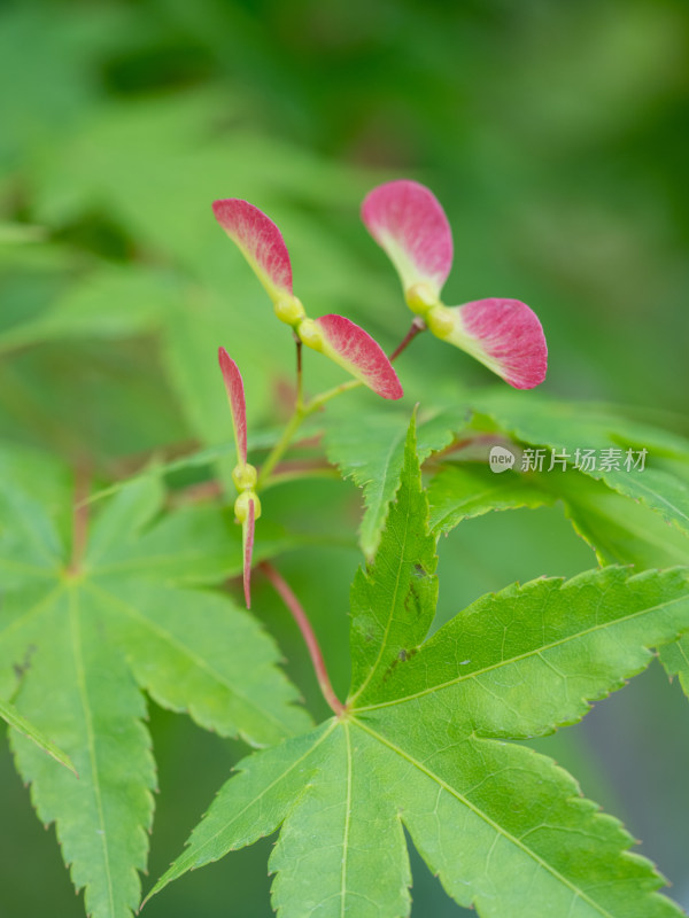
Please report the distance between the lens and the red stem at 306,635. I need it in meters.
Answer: 0.157 meters.
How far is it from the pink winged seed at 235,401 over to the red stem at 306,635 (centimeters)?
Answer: 3.7 centimeters.
